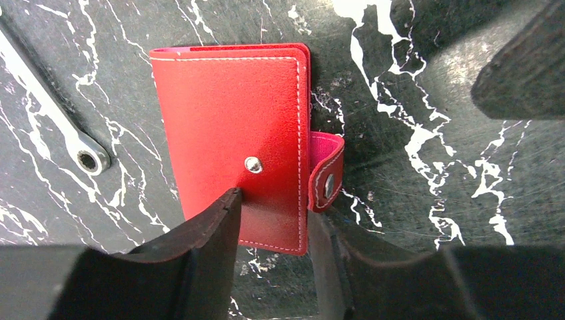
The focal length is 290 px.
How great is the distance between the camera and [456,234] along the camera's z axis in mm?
146

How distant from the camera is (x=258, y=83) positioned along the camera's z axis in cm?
11.7

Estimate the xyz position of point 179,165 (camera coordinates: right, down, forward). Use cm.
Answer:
(-5.1, 0.2, 15.0)

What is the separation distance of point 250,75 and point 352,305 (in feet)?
0.293

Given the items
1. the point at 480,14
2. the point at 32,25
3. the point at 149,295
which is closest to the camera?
the point at 149,295

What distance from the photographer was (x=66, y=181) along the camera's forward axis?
211 mm

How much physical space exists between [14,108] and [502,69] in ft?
0.859

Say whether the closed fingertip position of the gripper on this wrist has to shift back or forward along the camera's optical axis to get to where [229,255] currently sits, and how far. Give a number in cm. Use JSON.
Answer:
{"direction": "back", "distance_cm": 3.2}

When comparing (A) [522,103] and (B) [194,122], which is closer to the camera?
(A) [522,103]

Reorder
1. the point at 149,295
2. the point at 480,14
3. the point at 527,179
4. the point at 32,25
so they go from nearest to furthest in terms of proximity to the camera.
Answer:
the point at 149,295 < the point at 480,14 < the point at 527,179 < the point at 32,25

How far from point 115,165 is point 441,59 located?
19.3 cm

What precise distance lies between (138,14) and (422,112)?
5.56 inches

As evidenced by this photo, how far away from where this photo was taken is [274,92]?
11.7cm

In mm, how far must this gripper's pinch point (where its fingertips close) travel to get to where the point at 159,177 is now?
81

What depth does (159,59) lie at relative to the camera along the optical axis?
4.94 inches

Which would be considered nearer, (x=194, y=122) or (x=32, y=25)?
(x=194, y=122)

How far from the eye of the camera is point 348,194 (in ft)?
0.500

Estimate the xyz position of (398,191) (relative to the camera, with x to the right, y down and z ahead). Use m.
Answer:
(0.061, 0.014, 0.144)

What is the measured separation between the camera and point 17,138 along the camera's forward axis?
205 mm

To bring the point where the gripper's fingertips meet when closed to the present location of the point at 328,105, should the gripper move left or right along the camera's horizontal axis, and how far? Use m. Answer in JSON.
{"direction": "right", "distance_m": 0.026}

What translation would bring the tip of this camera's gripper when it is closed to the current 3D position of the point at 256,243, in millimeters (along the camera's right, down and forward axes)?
(-9, 27, 10)

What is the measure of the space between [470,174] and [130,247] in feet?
0.764

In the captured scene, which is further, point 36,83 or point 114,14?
point 36,83

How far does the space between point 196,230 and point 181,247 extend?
0.014 m

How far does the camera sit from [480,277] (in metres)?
0.032

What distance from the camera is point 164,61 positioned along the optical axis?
0.125m

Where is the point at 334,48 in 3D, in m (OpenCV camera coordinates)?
(0.025, -0.049, 0.123)
